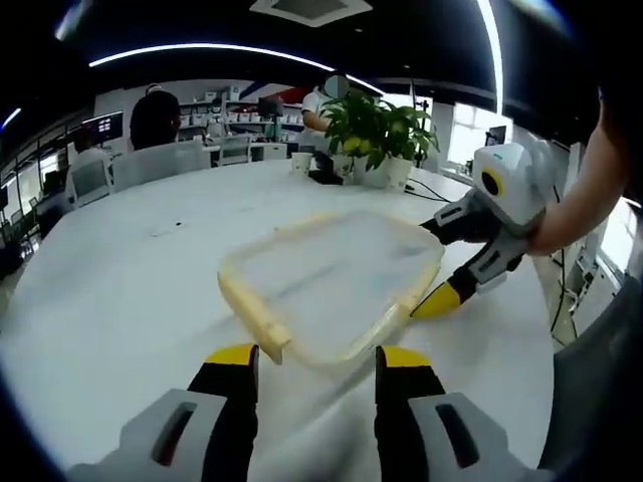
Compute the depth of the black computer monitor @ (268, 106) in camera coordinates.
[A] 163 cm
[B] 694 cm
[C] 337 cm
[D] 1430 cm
C
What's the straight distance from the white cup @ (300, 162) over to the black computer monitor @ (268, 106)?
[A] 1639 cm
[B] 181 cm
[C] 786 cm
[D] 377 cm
D
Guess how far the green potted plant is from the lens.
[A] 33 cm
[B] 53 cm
B
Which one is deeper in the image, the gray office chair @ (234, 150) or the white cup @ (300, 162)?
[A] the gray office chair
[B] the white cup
A
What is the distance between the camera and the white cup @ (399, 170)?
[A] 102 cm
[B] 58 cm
B
